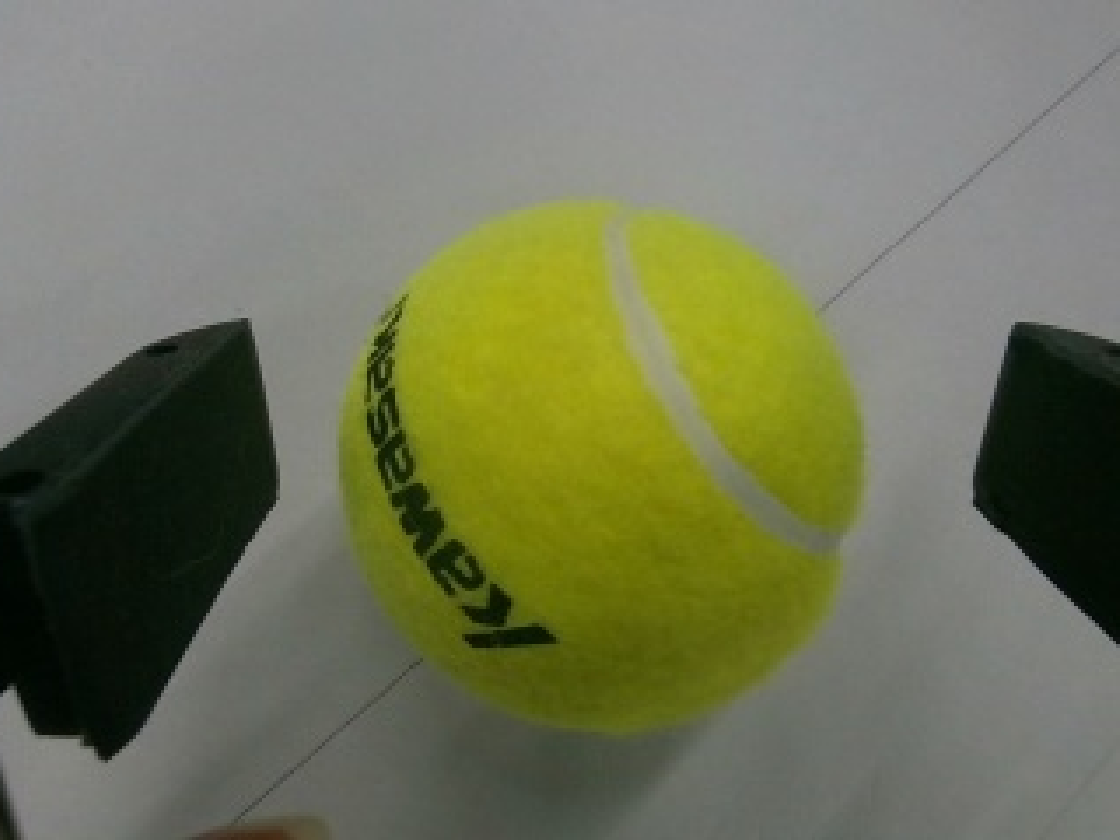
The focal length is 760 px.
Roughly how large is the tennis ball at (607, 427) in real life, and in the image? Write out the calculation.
Physical span ≈ 5.6 cm
Opposite edges: (532, 715), (664, 214)
Span in pixels = sqrt((664 - 532)^2 + (715 - 214)^2) = 518 px
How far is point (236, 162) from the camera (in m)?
0.14
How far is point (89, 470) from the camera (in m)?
0.06
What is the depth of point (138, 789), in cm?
11.3
